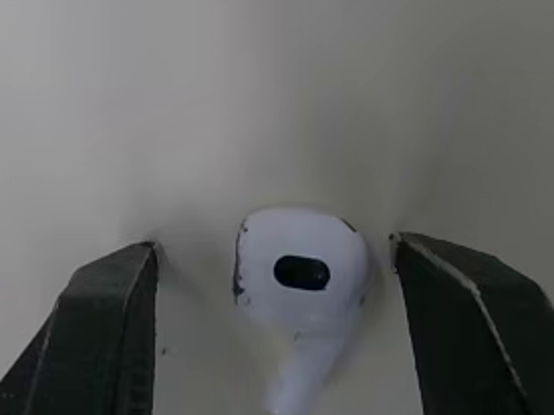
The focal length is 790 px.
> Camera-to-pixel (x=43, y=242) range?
around 10.1 centimetres
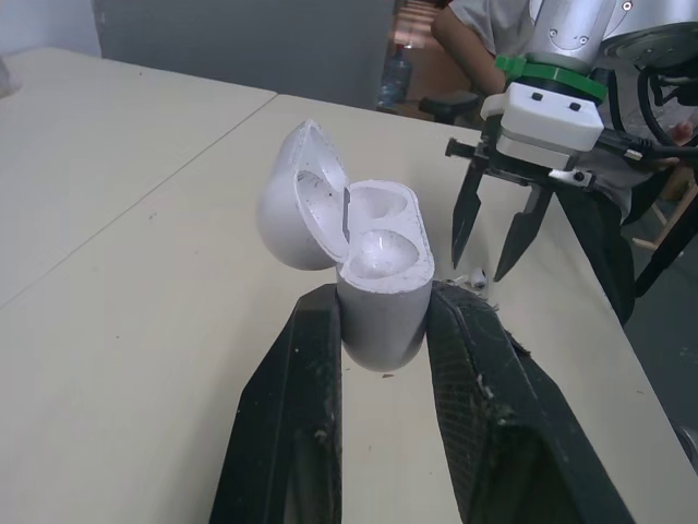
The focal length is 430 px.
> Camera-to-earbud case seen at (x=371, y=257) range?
around 9.0 centimetres
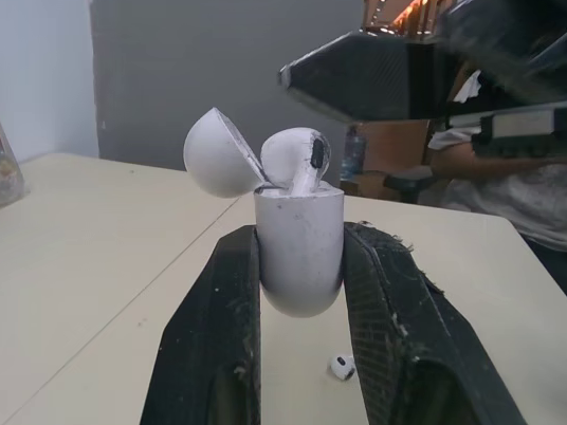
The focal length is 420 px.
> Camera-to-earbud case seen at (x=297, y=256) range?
around 8.8 centimetres
